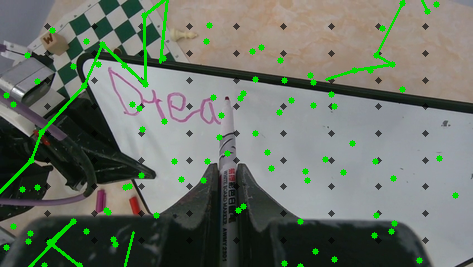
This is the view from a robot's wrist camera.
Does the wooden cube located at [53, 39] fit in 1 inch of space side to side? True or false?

False.

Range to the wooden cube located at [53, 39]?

The wooden cube located at [53, 39] sits about 18.1 inches away.

